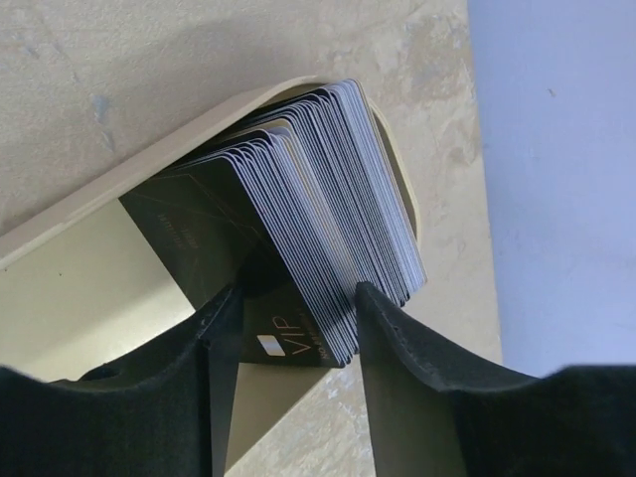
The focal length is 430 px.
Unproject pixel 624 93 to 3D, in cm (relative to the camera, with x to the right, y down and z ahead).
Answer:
(16.3, -7.7, 23.5)

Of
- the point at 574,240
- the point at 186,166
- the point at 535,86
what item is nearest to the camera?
the point at 186,166

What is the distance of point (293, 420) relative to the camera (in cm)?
21.5

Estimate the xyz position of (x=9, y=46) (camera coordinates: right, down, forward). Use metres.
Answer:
(-0.092, -0.058, 0.125)

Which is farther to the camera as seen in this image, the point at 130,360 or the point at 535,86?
the point at 535,86

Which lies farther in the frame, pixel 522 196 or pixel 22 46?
pixel 522 196

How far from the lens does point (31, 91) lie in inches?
5.14

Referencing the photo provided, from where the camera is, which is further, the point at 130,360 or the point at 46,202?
the point at 46,202

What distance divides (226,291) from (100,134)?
7.0 centimetres

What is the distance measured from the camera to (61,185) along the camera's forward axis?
0.456 ft

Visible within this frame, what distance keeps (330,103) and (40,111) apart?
9.1cm

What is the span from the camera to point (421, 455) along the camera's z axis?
0.228 feet

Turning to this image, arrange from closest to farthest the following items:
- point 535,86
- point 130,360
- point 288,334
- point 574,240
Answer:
point 130,360 < point 288,334 < point 535,86 < point 574,240

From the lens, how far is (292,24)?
0.178m

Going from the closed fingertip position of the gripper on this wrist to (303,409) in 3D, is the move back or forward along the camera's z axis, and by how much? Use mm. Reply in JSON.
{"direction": "forward", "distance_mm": 69}

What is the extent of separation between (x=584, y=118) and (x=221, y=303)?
9.63 inches

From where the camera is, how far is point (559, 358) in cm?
32.6

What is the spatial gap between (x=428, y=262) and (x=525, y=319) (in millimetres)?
134

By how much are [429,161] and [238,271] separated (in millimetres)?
142

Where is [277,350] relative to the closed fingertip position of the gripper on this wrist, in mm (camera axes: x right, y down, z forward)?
(-8, 23, 8)

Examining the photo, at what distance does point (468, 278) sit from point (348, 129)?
0.179 meters

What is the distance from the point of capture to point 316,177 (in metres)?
0.129

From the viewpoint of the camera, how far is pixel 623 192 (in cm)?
26.1

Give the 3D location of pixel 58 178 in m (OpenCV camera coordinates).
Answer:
(-0.085, -0.020, 0.138)

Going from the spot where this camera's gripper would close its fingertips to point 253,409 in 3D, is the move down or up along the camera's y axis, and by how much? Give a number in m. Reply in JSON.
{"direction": "down", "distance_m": 0.045}

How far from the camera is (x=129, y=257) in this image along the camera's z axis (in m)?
0.156

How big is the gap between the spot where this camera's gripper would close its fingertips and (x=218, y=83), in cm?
8.4
